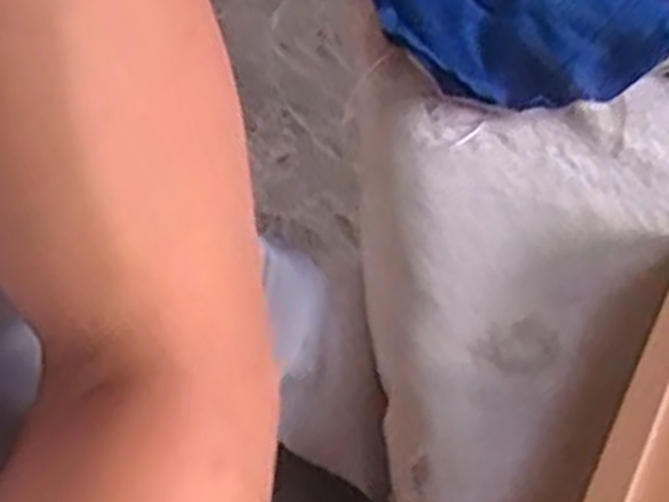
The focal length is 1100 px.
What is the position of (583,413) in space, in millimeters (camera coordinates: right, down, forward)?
(90, 58, 391)

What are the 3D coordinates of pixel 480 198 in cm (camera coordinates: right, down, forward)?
(6.3, -2.3, 47.2)

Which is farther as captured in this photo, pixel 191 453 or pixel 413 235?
pixel 413 235

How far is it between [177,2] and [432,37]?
26.8 centimetres

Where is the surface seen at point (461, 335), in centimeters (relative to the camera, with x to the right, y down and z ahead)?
(4.9, 3.3, 42.3)

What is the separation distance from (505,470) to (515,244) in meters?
0.109

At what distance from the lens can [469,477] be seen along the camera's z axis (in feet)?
1.252

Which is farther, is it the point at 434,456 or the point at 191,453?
the point at 434,456

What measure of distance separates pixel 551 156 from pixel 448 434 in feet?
0.495

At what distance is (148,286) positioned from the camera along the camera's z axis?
0.836 feet

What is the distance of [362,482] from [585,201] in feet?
0.507

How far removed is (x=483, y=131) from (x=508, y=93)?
0.022m

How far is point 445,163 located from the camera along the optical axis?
48.9 centimetres

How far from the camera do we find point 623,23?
19.75 inches

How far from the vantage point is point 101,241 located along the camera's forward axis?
0.247m

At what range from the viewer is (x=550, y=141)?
491mm

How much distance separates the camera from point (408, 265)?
45.0 cm

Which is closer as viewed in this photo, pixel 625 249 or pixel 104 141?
pixel 104 141

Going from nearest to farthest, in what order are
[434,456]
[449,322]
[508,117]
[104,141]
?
[104,141]
[434,456]
[449,322]
[508,117]

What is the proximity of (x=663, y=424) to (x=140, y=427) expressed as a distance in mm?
194

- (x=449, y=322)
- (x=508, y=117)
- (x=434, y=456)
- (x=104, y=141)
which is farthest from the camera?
(x=508, y=117)

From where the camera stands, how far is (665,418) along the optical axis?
369 mm

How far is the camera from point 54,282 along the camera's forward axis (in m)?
0.255
